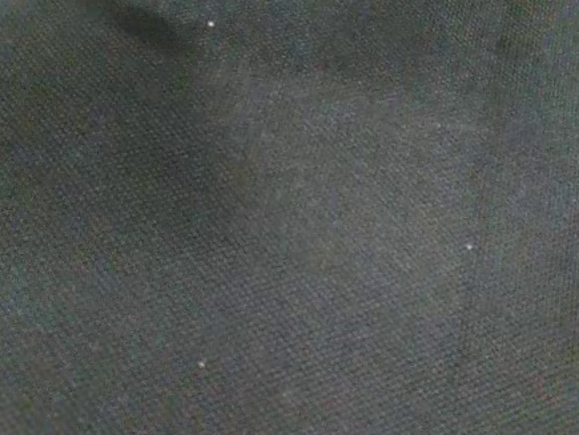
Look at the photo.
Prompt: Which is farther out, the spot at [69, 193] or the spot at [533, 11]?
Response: the spot at [533, 11]

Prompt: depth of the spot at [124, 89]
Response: roughly 122 millimetres

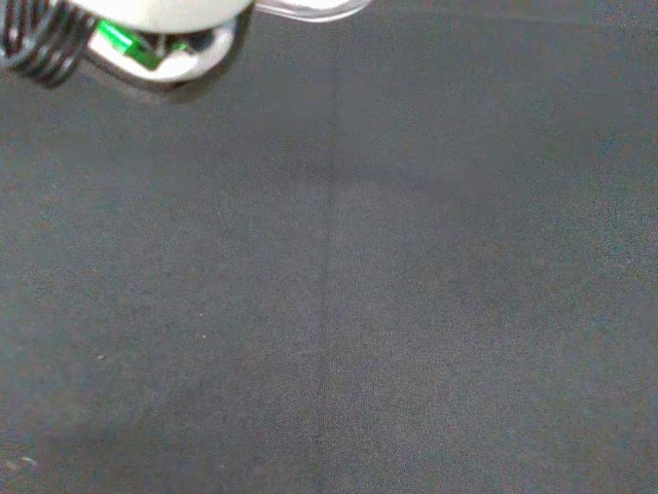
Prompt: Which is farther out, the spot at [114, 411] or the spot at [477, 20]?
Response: the spot at [477, 20]

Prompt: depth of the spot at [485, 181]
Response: roughly 332 millimetres

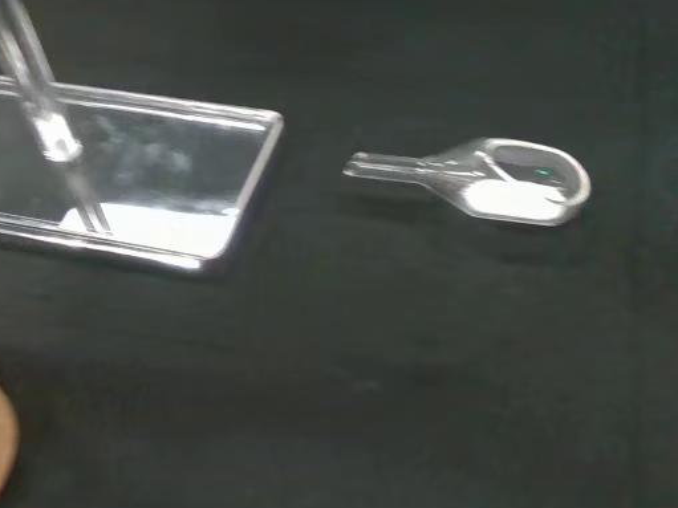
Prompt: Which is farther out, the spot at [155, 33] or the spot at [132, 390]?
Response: the spot at [155, 33]

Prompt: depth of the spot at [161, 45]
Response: roughly 462 millimetres

